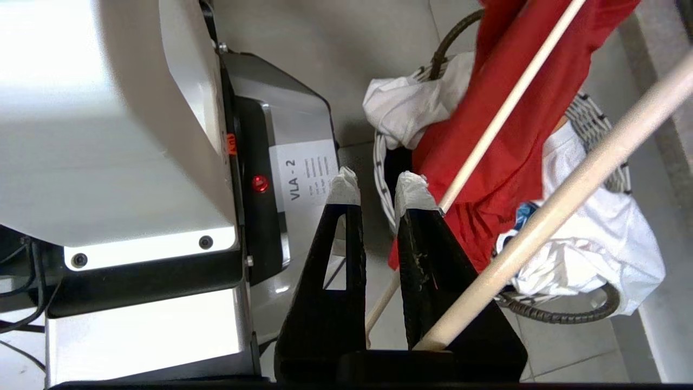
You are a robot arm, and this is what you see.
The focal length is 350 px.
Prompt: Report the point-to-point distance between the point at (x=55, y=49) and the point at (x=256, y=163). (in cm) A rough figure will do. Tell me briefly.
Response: About 44 cm apart.

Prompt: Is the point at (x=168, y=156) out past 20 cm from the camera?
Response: No

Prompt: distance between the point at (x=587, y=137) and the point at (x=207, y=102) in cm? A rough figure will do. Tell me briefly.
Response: Estimated: 55 cm.

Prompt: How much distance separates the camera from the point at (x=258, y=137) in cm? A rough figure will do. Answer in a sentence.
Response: It's roughly 53 cm from the lens.

